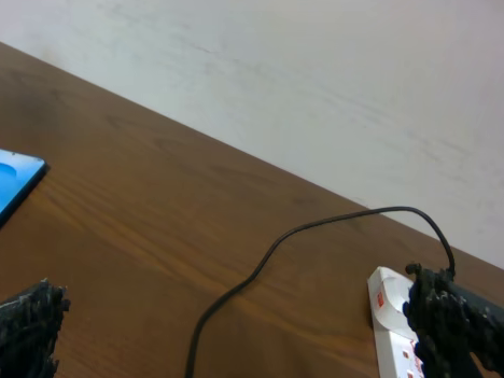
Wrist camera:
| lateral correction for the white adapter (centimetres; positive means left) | -16 |
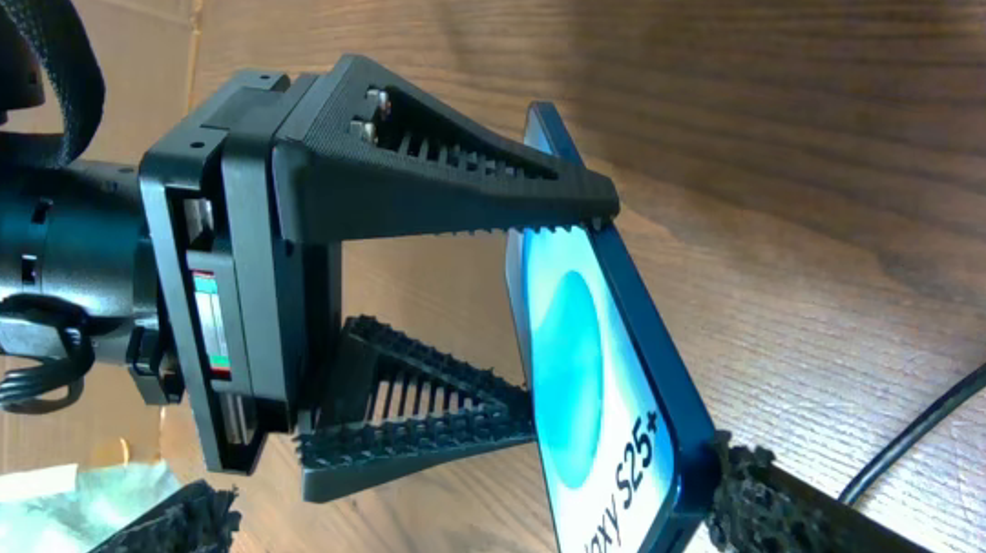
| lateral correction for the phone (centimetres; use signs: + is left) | -4 |
